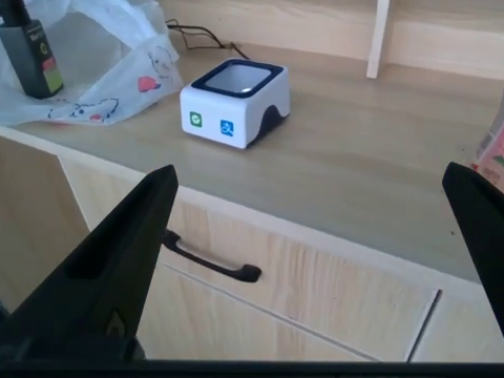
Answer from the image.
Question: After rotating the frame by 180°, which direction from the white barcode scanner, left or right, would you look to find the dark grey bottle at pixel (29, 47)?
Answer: right

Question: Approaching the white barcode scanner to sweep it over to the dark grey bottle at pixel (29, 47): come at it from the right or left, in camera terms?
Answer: right

